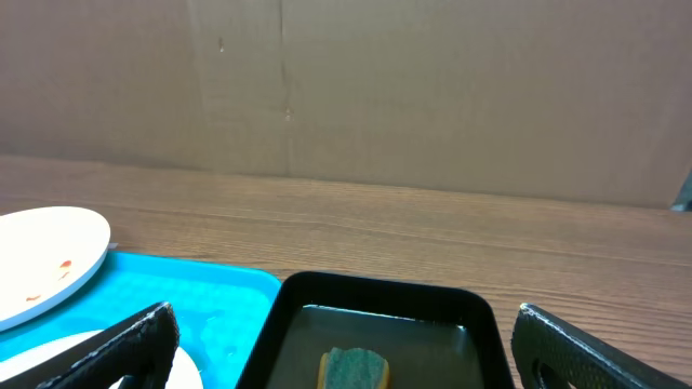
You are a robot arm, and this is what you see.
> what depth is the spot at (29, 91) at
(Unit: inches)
Looking through the camera, the spot at (29, 91) is about 25.8 inches away.
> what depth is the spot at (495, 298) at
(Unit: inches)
Looking through the camera, the spot at (495, 298) is about 14.8 inches away.
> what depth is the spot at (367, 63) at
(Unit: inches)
Looking through the camera, the spot at (367, 63) is about 21.7 inches away.
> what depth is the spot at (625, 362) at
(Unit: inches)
Looking through the camera, the spot at (625, 362) is about 2.5 inches away.
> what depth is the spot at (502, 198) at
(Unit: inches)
Looking through the camera, the spot at (502, 198) is about 23.8 inches away.
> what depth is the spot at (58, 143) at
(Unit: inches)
Looking through the camera, the spot at (58, 143) is about 27.5 inches away.
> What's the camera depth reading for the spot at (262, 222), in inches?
From the viewpoint of this photo, the spot at (262, 222) is 19.9 inches away.
